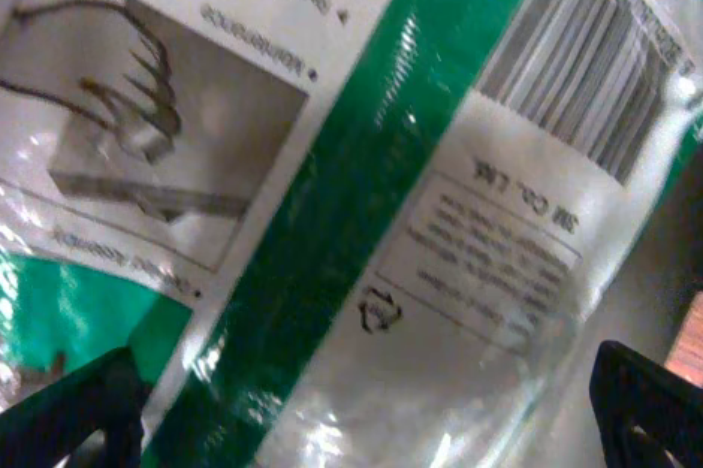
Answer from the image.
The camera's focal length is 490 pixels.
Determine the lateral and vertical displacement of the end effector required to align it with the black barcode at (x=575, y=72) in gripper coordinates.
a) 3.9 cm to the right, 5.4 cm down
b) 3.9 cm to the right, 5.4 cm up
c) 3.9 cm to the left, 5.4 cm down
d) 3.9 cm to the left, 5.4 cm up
b

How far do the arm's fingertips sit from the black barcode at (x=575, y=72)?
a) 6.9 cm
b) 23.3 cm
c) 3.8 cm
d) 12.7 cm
a

